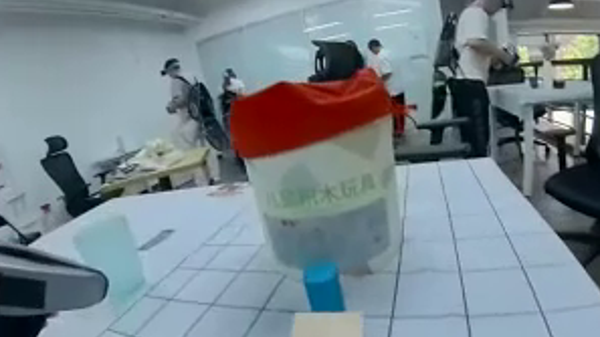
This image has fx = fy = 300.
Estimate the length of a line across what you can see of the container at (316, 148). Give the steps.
Actual span ~ 15.1 cm
Opposite edges: (253, 187), (393, 167)
Apparent span = sqrt((393 - 253)**2 + (187 - 167)**2) = 141 px
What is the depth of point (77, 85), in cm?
311.9
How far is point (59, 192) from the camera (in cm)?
286.0
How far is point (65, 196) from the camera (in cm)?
259.8
